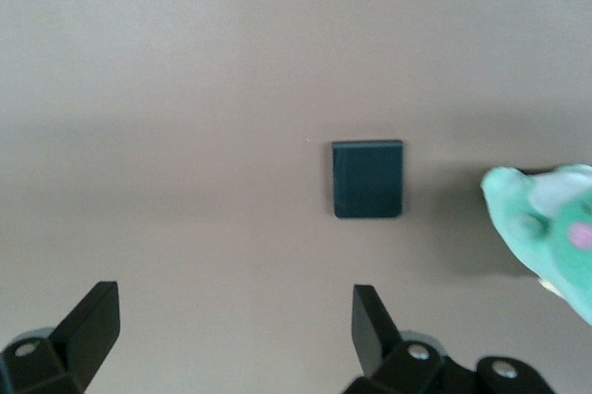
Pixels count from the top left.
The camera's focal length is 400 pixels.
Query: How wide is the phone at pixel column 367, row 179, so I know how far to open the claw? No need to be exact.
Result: 7 centimetres.
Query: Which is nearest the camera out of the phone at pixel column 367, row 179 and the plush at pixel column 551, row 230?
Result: The plush.
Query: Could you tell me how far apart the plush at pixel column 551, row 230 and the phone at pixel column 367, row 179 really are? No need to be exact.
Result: 17 centimetres.
